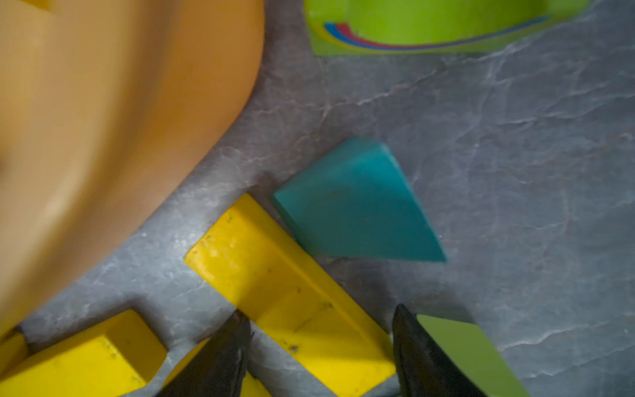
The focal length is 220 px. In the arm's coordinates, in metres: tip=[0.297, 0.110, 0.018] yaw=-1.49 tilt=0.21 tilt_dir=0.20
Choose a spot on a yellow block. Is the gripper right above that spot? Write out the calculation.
Yellow block: pixel (248, 258)
Where the gripper would land: (320, 320)
Error right in the image ≈ -0.026 m
Error up in the image ≈ 0.032 m
Image right, in the arm's axes = (cos(yaw), sin(yaw)) = (cos(-1.49), sin(-1.49)) = (0.081, -0.997)
Image up, in the arm's axes = (-sin(yaw), cos(yaw)) = (0.997, 0.081)
Move = error right × image right + error up × image up = -0.026 × (0.081, -0.997) + 0.032 × (0.997, 0.081) = (0.030, 0.029) m
Target = tip + move = (0.297, 0.110) + (0.030, 0.029) = (0.327, 0.139) m
Distance to move = √(0.030² + 0.029²) = 0.042 m
Lined up (within 0.02 m)? 0.042 ≥ 0.02, so no
